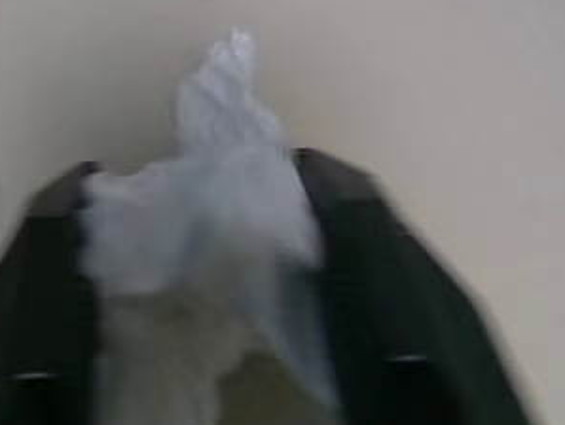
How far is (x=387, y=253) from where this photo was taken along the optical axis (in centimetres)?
9.8

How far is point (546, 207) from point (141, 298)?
78 mm

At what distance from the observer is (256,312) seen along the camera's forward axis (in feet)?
0.342

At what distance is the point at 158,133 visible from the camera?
0.485 feet

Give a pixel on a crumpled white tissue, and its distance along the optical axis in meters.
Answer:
(203, 202), 0.107 meters

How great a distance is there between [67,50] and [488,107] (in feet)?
0.287

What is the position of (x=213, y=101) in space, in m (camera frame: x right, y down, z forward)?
(-0.011, -0.018, 0.123)

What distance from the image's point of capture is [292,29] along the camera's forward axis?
0.527ft

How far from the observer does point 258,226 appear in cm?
10.4

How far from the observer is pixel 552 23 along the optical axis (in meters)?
0.163

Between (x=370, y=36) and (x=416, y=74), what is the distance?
0.013 metres

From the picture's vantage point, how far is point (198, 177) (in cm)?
11.0

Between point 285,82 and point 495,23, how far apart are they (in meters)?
0.046

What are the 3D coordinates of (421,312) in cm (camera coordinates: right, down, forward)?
(1.5, 1.1, 8.9)

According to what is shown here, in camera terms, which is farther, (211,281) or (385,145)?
(385,145)

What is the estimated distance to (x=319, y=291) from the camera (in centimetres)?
10.2

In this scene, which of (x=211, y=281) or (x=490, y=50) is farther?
(x=490, y=50)
